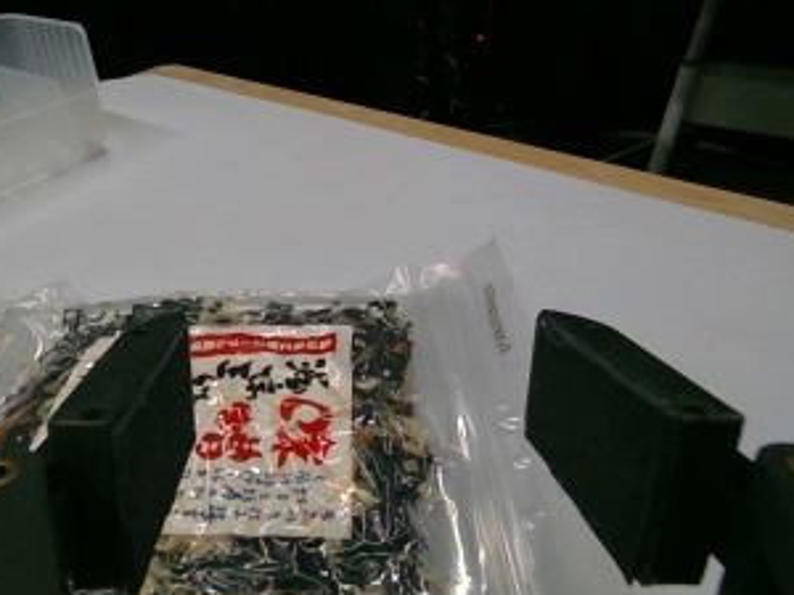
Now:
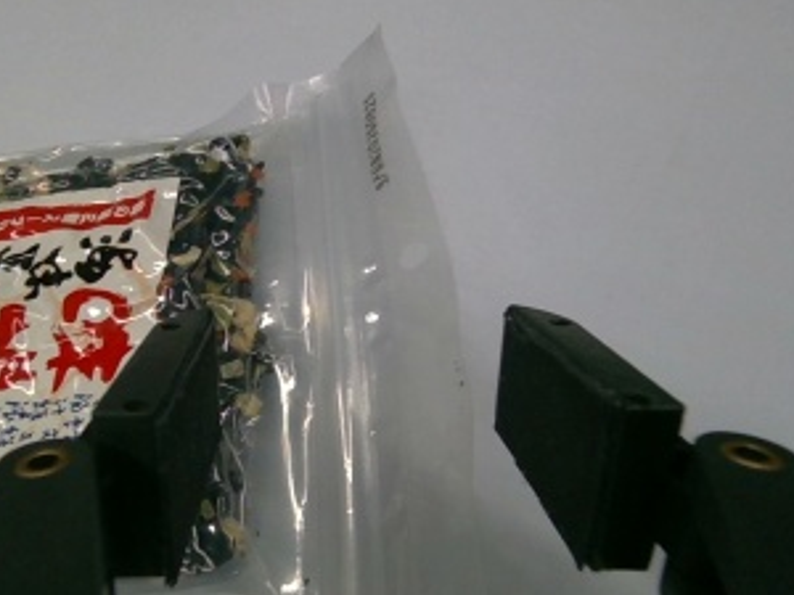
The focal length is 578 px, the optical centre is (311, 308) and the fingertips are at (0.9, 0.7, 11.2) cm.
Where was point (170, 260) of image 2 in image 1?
[355, 384]
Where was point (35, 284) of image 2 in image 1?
[254, 390]
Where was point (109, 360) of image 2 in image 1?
[318, 450]
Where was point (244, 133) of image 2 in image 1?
[393, 299]
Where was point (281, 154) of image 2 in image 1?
[421, 318]
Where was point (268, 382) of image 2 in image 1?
[439, 478]
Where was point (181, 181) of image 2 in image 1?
[353, 328]
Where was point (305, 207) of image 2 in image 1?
[448, 359]
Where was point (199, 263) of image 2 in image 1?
[377, 389]
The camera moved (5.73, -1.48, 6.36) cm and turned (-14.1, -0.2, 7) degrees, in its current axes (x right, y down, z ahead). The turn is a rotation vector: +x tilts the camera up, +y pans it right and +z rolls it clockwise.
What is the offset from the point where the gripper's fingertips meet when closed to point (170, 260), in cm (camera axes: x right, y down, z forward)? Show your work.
In image 1: (355, 384)
Lens distortion: small
With the camera's turn undone = (355, 384) rotated by (14.1, 0.2, -7) degrees = (357, 235)
Disparity in x = 357 − 170 = 187 px
Pixels from centre = 357 − 311 = 46 px
Depth = (focal length × move right − pixels from centre × move ahead) / disparity = (578 × 5.73 − 46 × 6.36) / 187 = (3311.94 − 292.56) / 187 = 3019.38 / 187 = 16.1 cm
Right of the camera = (x − centre x) × depth / focal length = (170 − 311) × 16.1 / 578 = -3.9 cm
Down from the camera = (y − centre y) × depth / focal length = (260 − 308) × 16.1 / 578 = -1.3 cm
Offset = (right, down, depth) − fingertips = (-3.9, -1.3, 16.1) − (0.9, 0.7, 11.2) = (-4.8, -2.0, 4.9) cm
If I closed now, would that point be between the fingertips? no
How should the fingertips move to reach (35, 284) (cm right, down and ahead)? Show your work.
In image 1: (254, 390)
Lens distortion: small
With the camera's turn undone = (254, 390) rotated by (14.1, 0.2, -7) degrees = (258, 254)
Disparity in x = 258 − 35 = 223 px
Pixels from centre = 258 − 311 = -53 px
Depth = (focal length × move right − pixels from centre × move ahead) / disparity = (578 × 5.73 − (-53) × 6.36) / 223 = (3311.94 − (-337.08)) / 223 = 3649.02 / 223 = 16.4 cm
Right of the camera = (x − centre x) × depth / focal length = (35 − 311) × 16.4 / 578 = -7.8 cm
Down from the camera = (y − centre y) × depth / focal length = (284 − 308) × 16.4 / 578 = -0.7 cm
Offset = (right, down, depth) − fingertips = (-7.8, -0.7, 16.4) − (0.9, 0.7, 11.2) = (-8.7, -1.4, 5.2) cm
If I closed now, would that point be between the fingertips? no
